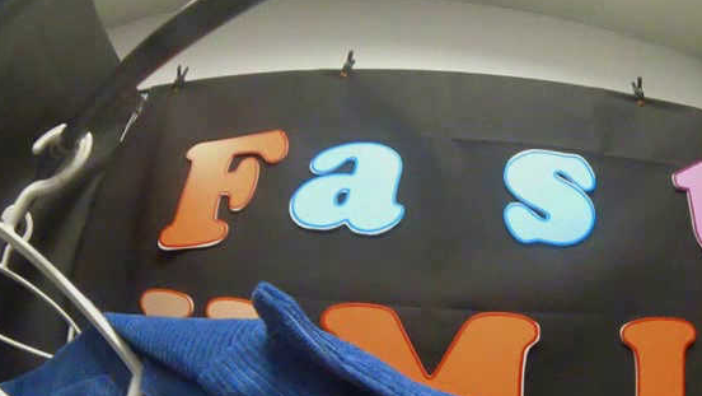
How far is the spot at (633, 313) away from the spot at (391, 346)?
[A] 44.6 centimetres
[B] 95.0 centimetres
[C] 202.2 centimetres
[A]
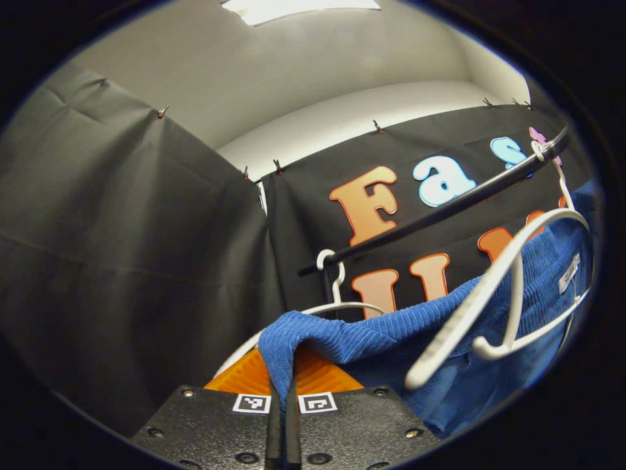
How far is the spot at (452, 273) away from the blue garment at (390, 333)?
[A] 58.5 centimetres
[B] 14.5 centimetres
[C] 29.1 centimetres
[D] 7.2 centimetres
[A]
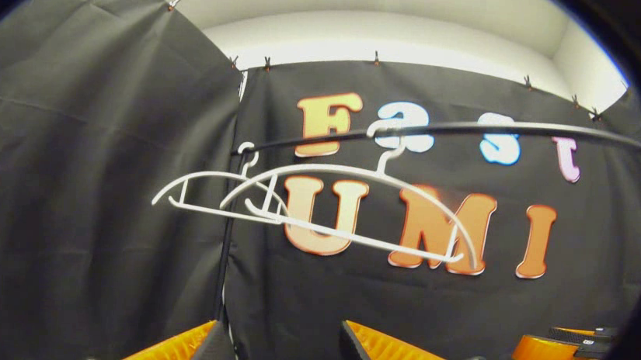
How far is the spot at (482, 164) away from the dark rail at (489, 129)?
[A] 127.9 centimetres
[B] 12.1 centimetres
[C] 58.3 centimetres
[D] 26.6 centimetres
[C]
